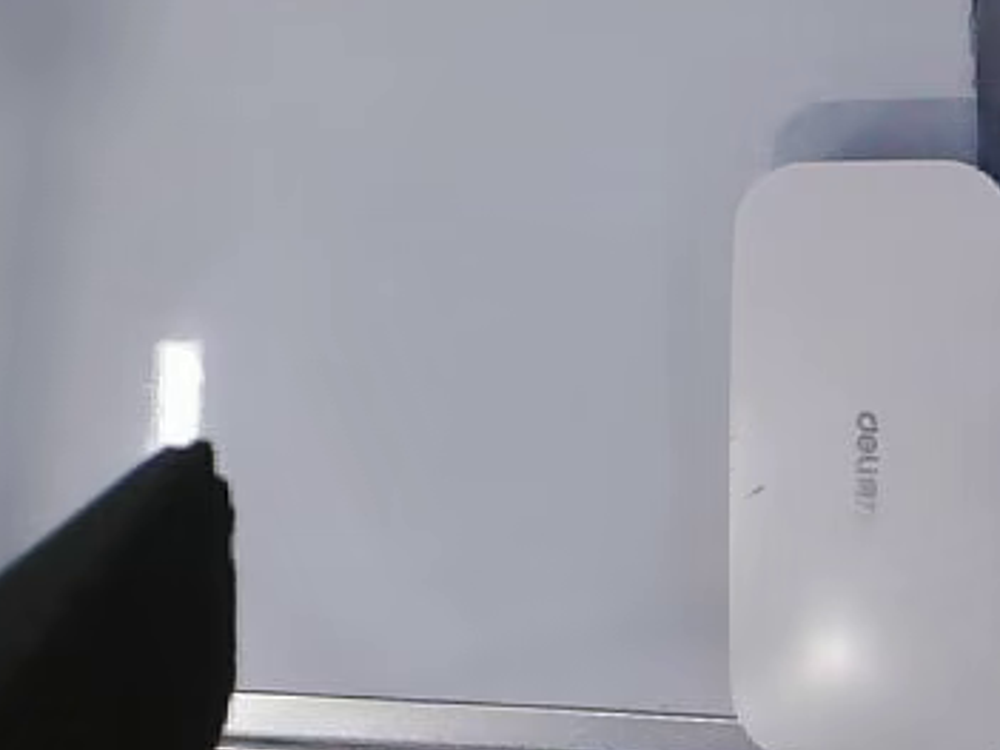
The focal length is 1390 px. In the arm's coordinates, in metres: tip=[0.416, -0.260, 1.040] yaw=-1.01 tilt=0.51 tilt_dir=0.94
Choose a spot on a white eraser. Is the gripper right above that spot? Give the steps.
White eraser: pixel (873, 460)
Where the gripper would land: (787, 388)
Offset right in the image: about 0.019 m
Offset up in the image: about -0.015 m
Image right, in the arm's axes = (cos(yaw), sin(yaw)) = (cos(-1.01), sin(-1.01)) = (0.532, -0.847)
Image up, in the arm's axes = (-sin(yaw), cos(yaw)) = (0.847, 0.532)
Move = offset right * image right + offset up * image up = 0.019 * (0.532, -0.847) + (-0.015) * (0.847, 0.532) = (-0.003, -0.024) m
Goal = tip + move = (0.416, -0.260) + (-0.003, -0.024) = (0.413, -0.284) m
Length of the move = sqrt((-0.003)^2 + (-0.024)^2) = 0.024 m
Lined up (within 0.02 m)? 0.024 >= 0.02, so no
